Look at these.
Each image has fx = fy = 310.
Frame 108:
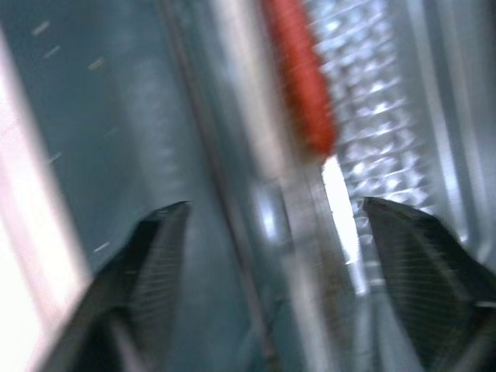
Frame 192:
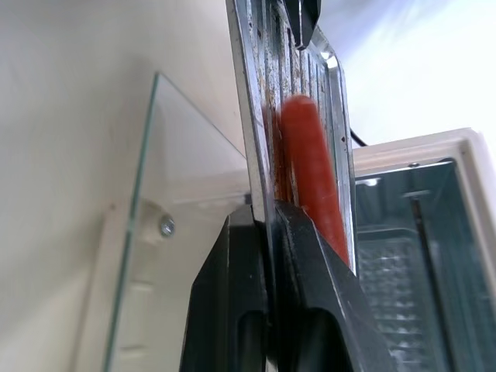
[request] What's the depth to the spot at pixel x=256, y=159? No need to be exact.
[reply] ~74 mm.
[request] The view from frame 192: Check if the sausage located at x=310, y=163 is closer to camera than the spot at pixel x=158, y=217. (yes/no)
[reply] Yes.
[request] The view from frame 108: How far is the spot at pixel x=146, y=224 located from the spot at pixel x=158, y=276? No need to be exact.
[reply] ~13 mm.
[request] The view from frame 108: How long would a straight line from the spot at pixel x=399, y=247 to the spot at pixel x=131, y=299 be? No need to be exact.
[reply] ~65 mm.
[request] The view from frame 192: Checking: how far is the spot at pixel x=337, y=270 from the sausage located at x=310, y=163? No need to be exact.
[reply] ~51 mm.
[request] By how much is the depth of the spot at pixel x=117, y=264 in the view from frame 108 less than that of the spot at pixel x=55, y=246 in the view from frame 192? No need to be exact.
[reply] 74 mm.
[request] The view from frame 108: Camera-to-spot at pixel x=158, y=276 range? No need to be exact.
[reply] ~69 mm.
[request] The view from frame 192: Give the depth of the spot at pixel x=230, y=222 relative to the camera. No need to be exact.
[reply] ~74 mm.
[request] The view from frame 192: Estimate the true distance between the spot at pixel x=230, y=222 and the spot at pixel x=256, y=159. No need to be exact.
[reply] ~16 mm.
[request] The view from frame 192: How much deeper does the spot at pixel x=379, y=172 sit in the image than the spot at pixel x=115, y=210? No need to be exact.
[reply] ~66 mm.
